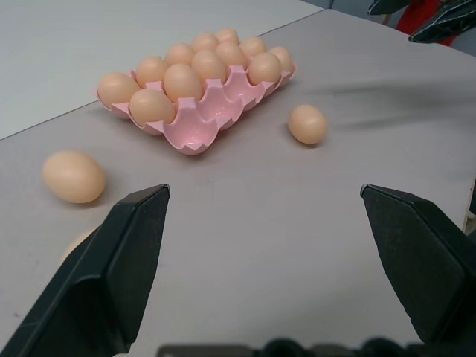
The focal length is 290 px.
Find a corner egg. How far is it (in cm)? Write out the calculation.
Position in the image: (182, 83)
Endpoints: (163, 84), (200, 80)
Apparent span = sqrt((200 - 163)**2 + (84 - 80)**2) = 37 px
True span ~ 3.7 cm
Depth = focal length * true span / apparent span = 290 * 3.7 / 37 = 29.0 cm
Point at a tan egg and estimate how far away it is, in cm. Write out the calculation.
Position in the image: (306, 122)
Endpoints: (289, 115), (326, 133)
Apparent span = sqrt((326 - 289)**2 + (133 - 115)**2) = 41 px
True span ~ 4.3 cm
Depth = focal length * true span / apparent span = 290 * 4.3 / 41 = 30.4 cm
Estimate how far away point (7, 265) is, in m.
0.193
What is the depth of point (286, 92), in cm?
39.1
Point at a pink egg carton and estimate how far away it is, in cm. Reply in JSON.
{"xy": [198, 120], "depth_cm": 29.0}
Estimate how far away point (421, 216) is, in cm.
7.3
